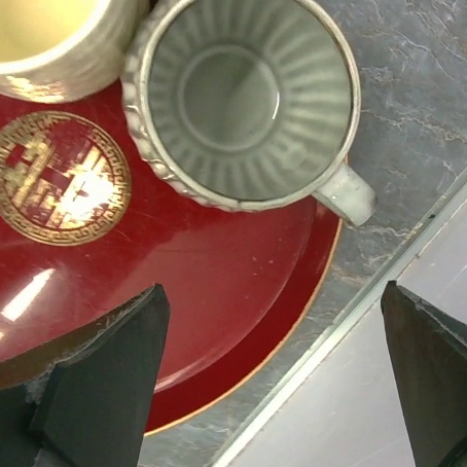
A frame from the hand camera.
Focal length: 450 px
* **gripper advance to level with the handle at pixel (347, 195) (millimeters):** 60
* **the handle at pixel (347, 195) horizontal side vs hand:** right
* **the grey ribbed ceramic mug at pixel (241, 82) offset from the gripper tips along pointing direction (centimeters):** 14
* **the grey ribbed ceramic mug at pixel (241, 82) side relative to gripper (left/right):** left
